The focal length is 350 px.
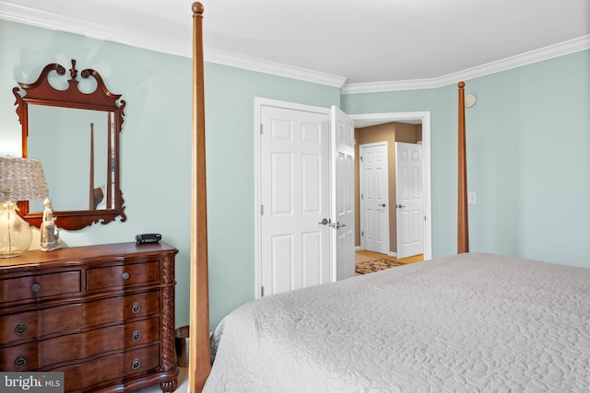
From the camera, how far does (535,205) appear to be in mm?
2961

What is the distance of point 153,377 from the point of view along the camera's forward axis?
2.09 m

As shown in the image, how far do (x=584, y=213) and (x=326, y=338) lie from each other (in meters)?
2.75

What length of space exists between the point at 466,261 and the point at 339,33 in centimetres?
180

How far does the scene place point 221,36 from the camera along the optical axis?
8.43ft

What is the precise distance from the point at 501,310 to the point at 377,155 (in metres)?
5.29

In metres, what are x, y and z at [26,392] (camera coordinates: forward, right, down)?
(1.80, -1.40, 1.03)

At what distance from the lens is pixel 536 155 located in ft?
9.68

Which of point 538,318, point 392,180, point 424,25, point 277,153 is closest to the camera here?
point 538,318

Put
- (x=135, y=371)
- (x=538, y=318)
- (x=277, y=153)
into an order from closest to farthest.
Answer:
(x=538, y=318), (x=135, y=371), (x=277, y=153)

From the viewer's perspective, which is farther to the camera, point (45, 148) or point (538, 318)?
point (45, 148)

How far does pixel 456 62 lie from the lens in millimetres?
3154

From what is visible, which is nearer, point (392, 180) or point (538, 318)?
point (538, 318)

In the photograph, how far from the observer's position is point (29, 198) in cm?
189

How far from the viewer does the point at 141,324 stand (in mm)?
2080

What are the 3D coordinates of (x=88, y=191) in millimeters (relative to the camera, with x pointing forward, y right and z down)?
(2355, -1411, -31)

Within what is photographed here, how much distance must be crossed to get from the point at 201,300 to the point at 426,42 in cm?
255

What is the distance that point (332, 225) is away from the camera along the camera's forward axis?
302 centimetres

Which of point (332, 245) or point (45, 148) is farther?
point (332, 245)

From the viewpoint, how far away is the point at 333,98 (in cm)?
356

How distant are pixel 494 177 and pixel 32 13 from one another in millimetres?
3802

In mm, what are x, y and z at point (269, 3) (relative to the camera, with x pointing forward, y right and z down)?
(2115, -155, -1185)

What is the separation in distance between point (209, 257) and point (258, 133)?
1.14 metres
